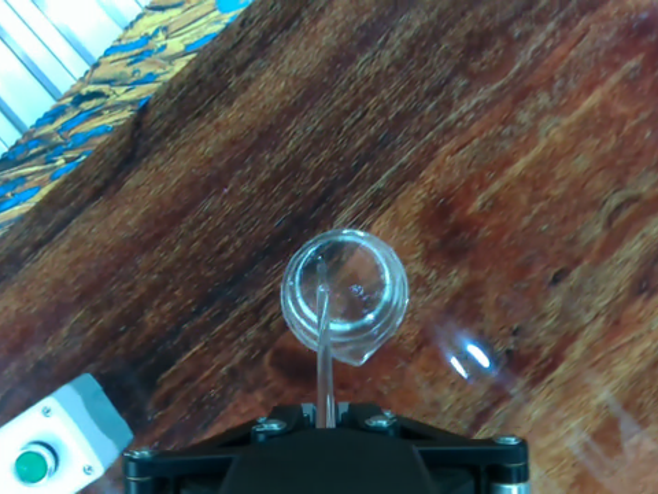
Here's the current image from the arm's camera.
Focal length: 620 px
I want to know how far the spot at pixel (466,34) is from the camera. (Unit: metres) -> 0.514
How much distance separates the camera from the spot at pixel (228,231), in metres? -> 0.522
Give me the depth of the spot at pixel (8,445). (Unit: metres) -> 0.453
